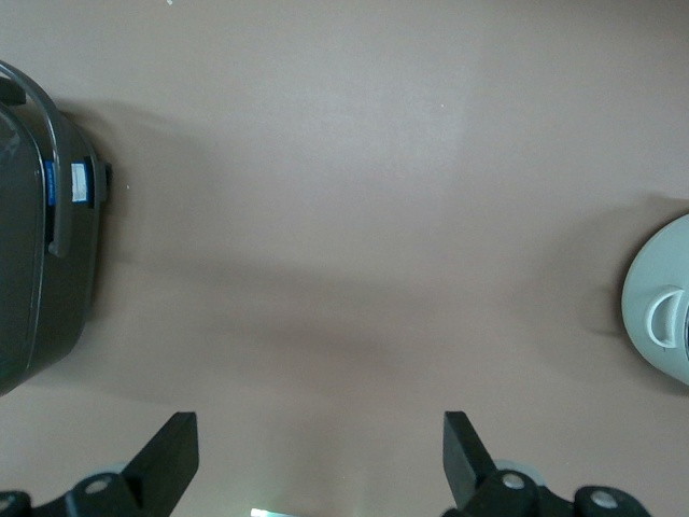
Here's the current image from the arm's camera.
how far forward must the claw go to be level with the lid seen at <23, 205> 262 mm.
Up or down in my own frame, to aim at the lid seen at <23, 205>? Up.
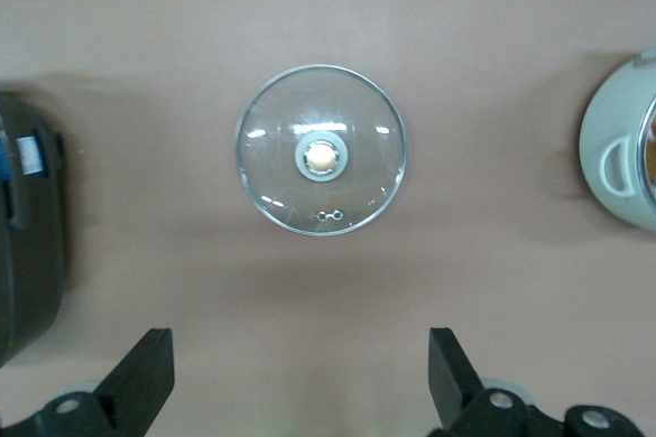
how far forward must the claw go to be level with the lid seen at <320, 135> 426 mm.
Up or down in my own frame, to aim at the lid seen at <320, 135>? Up.
